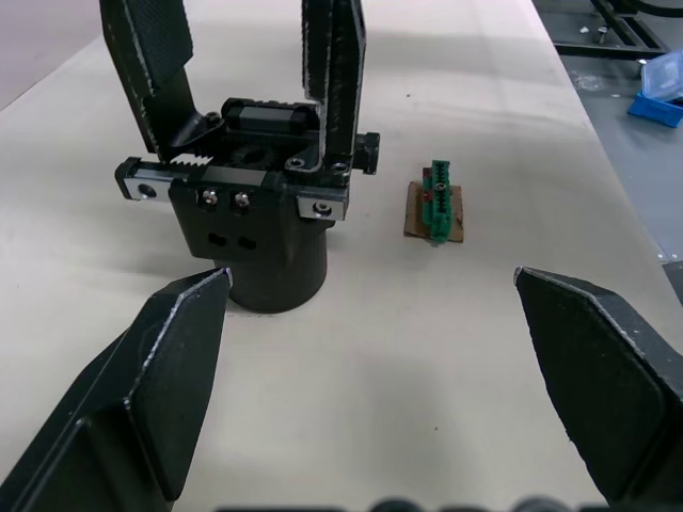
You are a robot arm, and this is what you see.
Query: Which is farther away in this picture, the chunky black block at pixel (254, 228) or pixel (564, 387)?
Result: chunky black block at pixel (254, 228)
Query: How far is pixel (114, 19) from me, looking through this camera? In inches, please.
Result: 4
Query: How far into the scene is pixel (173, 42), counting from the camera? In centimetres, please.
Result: 12
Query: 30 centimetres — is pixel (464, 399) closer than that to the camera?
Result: yes
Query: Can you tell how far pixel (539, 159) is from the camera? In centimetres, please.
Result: 24
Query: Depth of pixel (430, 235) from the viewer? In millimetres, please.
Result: 193
